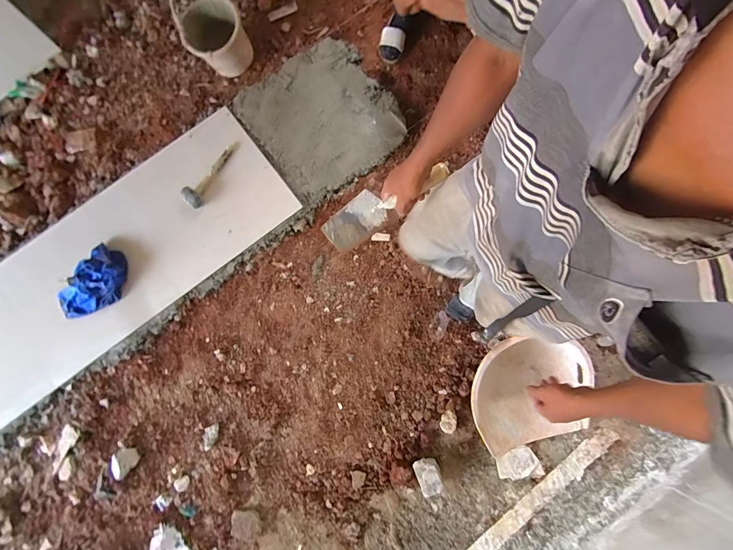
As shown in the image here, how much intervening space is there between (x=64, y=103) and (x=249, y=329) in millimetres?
1260

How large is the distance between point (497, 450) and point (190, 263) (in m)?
1.312

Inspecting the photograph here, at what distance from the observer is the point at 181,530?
122.7 cm

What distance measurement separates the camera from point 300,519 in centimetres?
124.1

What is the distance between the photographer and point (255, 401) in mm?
1296

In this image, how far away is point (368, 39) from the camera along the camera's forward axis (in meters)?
1.505

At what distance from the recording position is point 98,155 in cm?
145.6

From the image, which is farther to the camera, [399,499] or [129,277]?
[129,277]

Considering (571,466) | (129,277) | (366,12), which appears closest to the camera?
(571,466)

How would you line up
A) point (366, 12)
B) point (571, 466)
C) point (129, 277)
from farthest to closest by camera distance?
1. point (366, 12)
2. point (129, 277)
3. point (571, 466)

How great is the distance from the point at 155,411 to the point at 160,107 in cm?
126.0

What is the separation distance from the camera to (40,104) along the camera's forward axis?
1459 mm

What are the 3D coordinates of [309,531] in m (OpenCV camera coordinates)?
(-0.201, 0.903, 1.226)

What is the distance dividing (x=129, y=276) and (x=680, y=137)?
1583 millimetres

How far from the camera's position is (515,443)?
120.6 cm

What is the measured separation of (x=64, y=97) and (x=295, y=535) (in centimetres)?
198.3

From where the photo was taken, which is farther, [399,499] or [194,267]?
[194,267]

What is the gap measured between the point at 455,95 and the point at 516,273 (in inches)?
10.09

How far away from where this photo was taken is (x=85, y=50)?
4.997ft

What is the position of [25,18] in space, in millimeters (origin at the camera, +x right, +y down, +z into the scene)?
(-1405, -1058, 1436)

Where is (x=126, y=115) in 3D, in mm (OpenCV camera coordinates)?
(-1026, -683, 1490)

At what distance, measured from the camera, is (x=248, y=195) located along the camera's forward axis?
54.64 inches
